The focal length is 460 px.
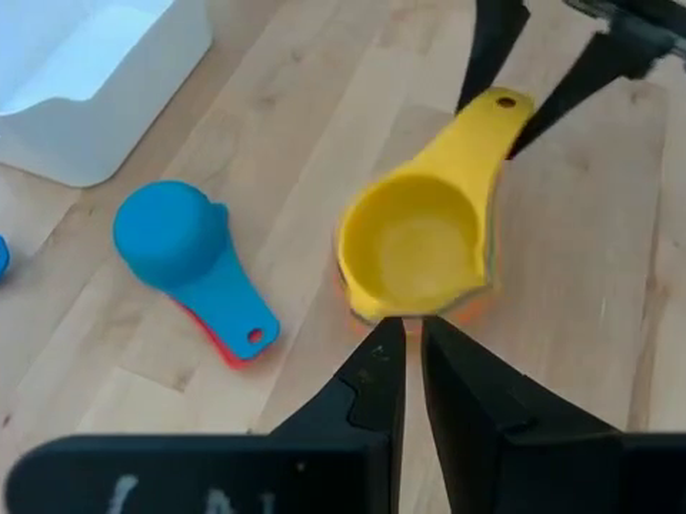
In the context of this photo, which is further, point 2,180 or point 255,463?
point 2,180

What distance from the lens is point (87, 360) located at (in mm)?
277

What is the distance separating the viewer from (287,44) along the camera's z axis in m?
0.391

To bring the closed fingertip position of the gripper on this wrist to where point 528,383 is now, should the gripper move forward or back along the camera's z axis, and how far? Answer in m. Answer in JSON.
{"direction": "back", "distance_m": 0.039}

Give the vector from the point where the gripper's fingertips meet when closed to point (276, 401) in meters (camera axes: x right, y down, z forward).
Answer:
(-0.053, 0.060, 0.148)

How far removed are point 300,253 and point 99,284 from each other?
0.129m

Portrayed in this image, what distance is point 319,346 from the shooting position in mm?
268

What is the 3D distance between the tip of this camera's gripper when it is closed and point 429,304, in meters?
0.102

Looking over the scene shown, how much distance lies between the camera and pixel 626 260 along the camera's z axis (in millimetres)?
275

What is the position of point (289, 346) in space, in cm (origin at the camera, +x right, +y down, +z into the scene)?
(-3.1, 5.2, 27.0)

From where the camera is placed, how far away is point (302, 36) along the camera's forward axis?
39.5 centimetres

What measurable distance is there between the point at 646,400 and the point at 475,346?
0.706 ft

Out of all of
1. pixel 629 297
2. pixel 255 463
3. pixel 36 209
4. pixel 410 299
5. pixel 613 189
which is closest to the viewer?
pixel 255 463

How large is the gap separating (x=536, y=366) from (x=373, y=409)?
0.219 m

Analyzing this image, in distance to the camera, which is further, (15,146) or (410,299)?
(15,146)

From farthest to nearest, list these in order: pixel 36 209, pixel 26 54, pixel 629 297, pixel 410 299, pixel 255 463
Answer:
1. pixel 26 54
2. pixel 36 209
3. pixel 629 297
4. pixel 410 299
5. pixel 255 463

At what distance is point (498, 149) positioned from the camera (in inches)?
8.72

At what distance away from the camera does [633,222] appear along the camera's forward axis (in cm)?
28.7

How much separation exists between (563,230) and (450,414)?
0.815ft

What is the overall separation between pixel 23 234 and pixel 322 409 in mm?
339

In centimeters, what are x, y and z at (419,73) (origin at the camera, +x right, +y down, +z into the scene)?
(6.1, -14.5, 36.3)

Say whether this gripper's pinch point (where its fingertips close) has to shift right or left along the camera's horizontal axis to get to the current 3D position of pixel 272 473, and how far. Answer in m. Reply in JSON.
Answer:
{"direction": "left", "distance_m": 0.022}

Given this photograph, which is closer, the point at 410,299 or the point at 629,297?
the point at 410,299

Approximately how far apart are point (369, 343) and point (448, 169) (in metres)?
0.152

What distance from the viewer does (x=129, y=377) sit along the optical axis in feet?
0.887

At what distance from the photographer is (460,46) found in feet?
1.228

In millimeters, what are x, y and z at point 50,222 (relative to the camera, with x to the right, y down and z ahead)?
(-199, -24, 327)
